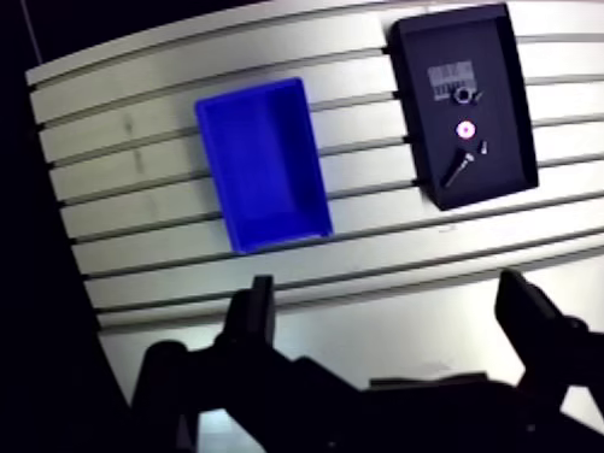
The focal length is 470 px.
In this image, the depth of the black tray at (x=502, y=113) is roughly 47 centimeters.
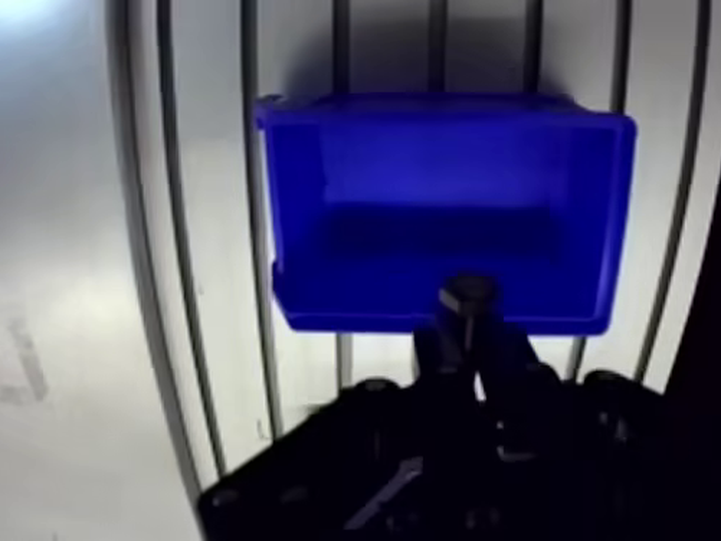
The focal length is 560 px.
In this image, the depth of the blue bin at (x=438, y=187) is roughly 29 centimeters.
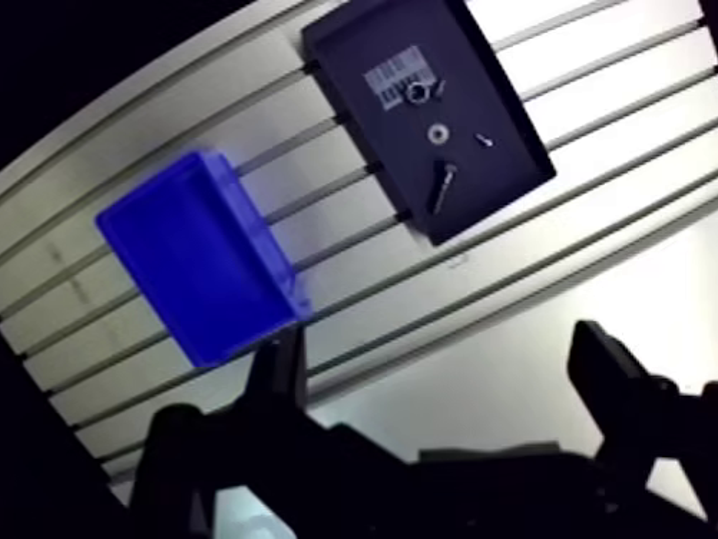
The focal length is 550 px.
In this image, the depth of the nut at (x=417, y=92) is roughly 44 centimeters.
